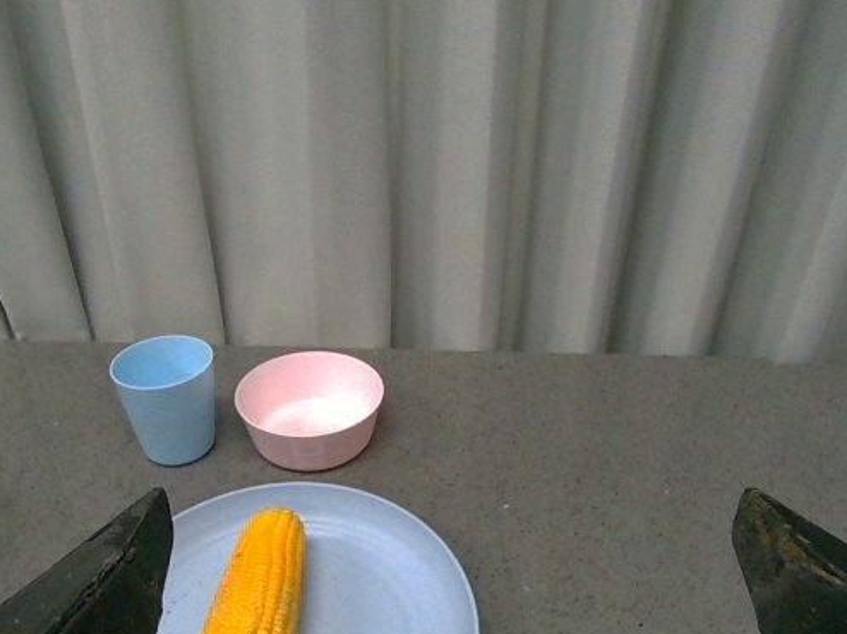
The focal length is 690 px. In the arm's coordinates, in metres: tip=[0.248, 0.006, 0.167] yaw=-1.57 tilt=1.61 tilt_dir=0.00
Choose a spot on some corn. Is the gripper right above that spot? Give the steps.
Corn: pixel (247, 628)
Spot straight below the gripper: below the picture
Error right in the picture ≈ -0.085 m
Error up in the picture ≈ 0.168 m
Picture right, in the arm's axes = (cos(yaw), sin(yaw)) = (cos(-1.57), sin(-1.57)) = (0.001, -1.000)
Picture up, in the arm's axes = (-sin(yaw), cos(yaw)) = (1.000, 0.001)
Move = error right × picture right + error up × picture up = -0.085 × (0.001, -1.000) + 0.168 × (1.000, 0.001) = (0.168, 0.085) m
Target = tip + move = (0.248, 0.006) + (0.168, 0.085) = (0.416, 0.091) m
Distance to move = √(0.168² + 0.085²) = 0.188 m
Lined up (within 0.02 m)? 0.188 ≥ 0.02, so no
